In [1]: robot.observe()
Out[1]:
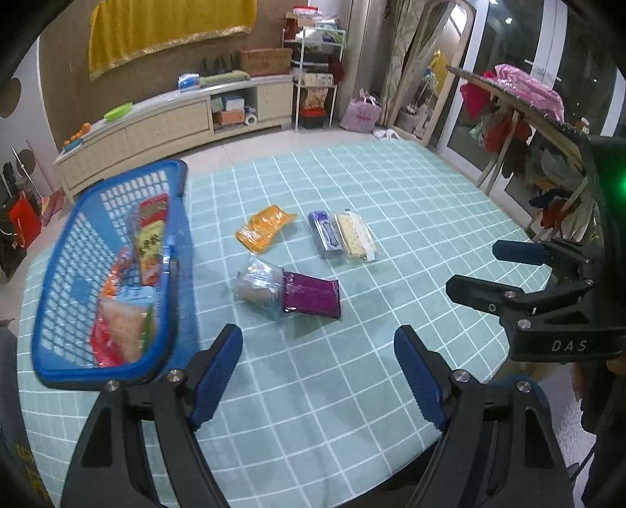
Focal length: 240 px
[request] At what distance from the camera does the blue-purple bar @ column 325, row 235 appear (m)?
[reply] Maybe 0.327 m.
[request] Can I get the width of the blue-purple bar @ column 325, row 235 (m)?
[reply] My estimate is 0.034 m.
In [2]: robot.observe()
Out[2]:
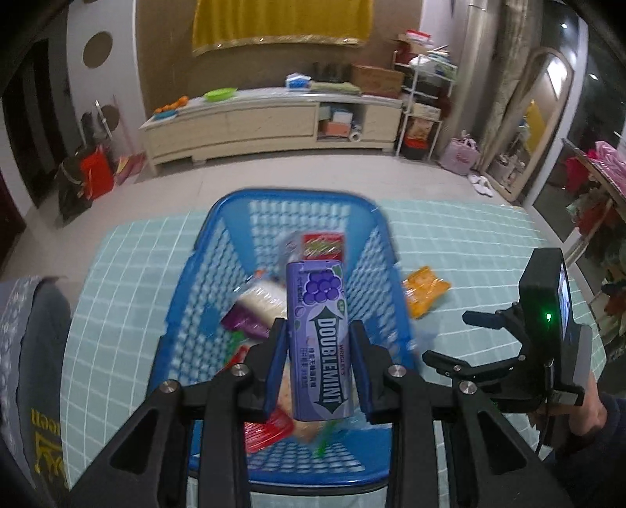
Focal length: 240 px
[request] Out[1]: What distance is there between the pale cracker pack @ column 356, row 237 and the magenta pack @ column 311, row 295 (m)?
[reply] It comes to 0.118 m.
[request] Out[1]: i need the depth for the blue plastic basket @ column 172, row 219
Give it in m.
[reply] Estimated at 0.179 m.
